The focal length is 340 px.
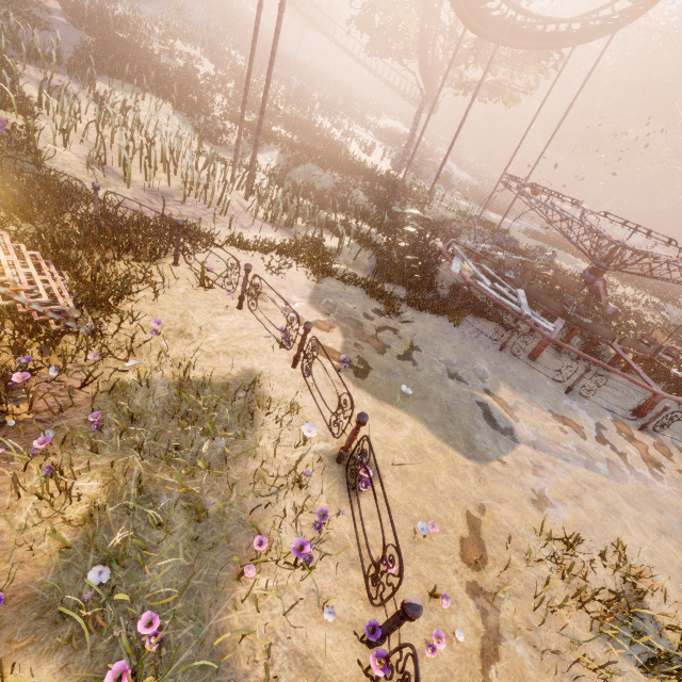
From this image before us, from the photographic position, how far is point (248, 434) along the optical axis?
187 inches

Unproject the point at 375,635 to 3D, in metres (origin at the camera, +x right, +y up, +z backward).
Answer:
(0.31, -2.62, -3.04)

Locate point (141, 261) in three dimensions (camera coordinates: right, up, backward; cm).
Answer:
(-401, 159, -684)

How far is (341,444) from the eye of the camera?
16.7 ft

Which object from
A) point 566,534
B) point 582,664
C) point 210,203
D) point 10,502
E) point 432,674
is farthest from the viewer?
point 210,203

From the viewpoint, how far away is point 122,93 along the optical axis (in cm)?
1491

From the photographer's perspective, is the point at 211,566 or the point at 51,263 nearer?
the point at 211,566

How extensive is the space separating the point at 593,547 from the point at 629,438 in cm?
482

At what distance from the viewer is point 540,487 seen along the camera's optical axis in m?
5.90

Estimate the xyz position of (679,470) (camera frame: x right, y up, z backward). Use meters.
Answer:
(8.01, -3.06, -8.07)

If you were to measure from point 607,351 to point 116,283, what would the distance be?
54.3 feet

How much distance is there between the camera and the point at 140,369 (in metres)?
5.26

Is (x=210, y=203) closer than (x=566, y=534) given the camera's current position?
No

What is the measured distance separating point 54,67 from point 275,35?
10.2 metres

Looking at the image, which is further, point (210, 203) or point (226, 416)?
point (210, 203)

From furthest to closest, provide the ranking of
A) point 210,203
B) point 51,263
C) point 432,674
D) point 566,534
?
point 210,203, point 51,263, point 566,534, point 432,674

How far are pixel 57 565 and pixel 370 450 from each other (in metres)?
3.19

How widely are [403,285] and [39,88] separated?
1362 cm

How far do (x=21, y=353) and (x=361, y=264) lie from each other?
978 centimetres

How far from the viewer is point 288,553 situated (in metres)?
3.52

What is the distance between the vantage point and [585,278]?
1366cm

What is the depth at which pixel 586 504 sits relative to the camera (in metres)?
5.87

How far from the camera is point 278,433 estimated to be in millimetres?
4895
